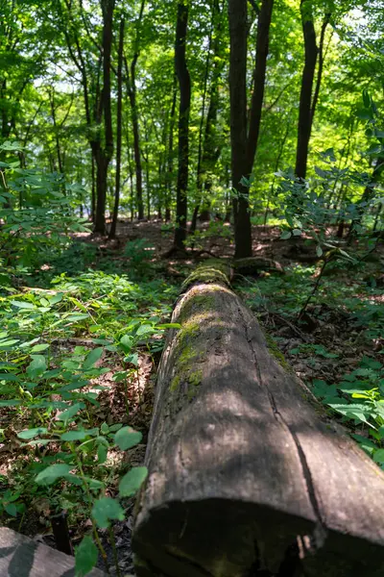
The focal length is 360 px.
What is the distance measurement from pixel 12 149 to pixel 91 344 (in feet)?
6.18

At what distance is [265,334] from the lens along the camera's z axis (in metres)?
3.00

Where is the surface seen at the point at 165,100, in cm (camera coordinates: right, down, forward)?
(-120, -850, 1617)

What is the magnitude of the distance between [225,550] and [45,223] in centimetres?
281

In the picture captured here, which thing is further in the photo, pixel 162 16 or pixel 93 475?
pixel 162 16

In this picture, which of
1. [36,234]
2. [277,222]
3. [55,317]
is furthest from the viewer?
[277,222]

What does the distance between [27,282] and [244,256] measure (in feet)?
15.8

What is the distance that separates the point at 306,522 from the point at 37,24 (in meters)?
17.4

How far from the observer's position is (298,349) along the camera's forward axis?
11.9 ft

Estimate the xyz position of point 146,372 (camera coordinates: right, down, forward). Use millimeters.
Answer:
(-450, 829, 3521)

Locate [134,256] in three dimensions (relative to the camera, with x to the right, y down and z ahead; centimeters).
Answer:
(-150, -85, 940)

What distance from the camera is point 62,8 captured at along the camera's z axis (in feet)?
39.8

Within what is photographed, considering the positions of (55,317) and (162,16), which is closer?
(55,317)

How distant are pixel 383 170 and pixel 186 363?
2.89 meters

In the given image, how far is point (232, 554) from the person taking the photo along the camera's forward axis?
1.13 m

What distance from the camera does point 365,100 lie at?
8.71 ft

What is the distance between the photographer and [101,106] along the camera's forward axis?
13555 millimetres

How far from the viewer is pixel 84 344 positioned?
11.9 feet

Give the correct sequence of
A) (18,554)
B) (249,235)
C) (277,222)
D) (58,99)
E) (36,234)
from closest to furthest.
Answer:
(18,554), (36,234), (249,235), (277,222), (58,99)

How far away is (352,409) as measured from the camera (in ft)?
5.89

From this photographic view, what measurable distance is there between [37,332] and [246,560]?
6.56 ft

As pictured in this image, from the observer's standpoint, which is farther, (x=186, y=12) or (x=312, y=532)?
(x=186, y=12)

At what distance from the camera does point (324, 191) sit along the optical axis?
3.64 m
